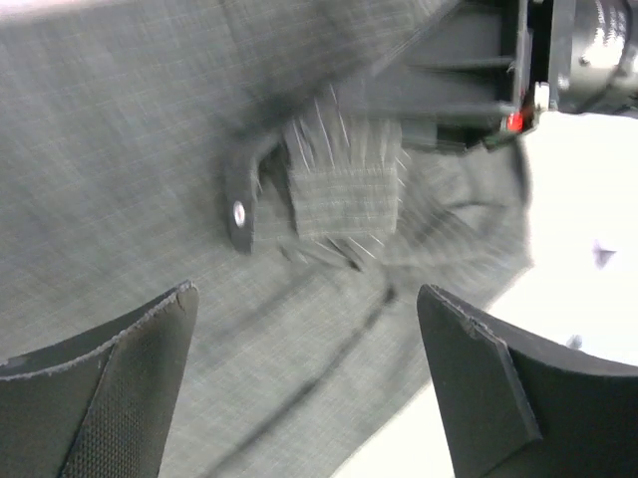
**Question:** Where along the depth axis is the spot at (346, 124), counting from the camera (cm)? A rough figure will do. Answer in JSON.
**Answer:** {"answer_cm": 22}

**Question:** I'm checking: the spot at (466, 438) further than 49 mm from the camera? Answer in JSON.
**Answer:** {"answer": true}

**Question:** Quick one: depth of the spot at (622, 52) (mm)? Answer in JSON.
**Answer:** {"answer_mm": 184}

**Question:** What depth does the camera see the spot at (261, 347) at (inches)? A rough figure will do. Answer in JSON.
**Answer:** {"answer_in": 11}

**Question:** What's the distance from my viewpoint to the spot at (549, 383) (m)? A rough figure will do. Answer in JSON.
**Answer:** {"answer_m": 0.07}

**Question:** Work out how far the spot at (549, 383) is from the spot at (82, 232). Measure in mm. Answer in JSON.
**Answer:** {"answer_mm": 224}

